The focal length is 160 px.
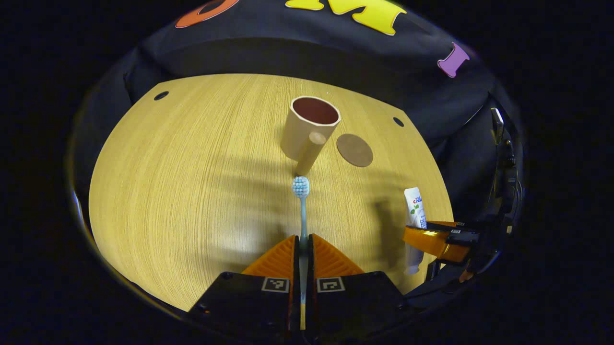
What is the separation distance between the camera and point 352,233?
239mm

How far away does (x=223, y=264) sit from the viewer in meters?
0.163

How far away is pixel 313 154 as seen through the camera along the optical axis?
0.670ft

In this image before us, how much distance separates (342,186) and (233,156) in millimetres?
209

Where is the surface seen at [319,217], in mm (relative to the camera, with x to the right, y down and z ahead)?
(23, 76, 238)

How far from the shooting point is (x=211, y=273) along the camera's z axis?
14.9 cm

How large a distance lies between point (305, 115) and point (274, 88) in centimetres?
22.9

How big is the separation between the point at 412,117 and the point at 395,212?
1.983 ft

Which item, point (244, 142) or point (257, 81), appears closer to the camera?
point (244, 142)

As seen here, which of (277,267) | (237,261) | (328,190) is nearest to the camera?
(277,267)

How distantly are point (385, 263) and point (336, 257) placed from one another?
0.722 feet

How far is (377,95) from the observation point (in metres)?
0.510

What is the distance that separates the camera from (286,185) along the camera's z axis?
0.250 meters

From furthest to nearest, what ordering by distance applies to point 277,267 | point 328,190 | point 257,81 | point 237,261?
point 257,81, point 328,190, point 237,261, point 277,267

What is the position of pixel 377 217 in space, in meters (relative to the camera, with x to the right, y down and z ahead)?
(0.142, 0.093, 0.267)

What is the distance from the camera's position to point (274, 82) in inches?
15.61

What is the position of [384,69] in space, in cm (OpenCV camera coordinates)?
(28.8, -43.7, 36.7)

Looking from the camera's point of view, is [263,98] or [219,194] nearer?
[219,194]

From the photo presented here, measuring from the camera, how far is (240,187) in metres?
0.229

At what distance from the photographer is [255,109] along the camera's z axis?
320 millimetres

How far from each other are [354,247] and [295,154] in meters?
0.211

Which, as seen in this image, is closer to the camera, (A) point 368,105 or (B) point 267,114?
(B) point 267,114
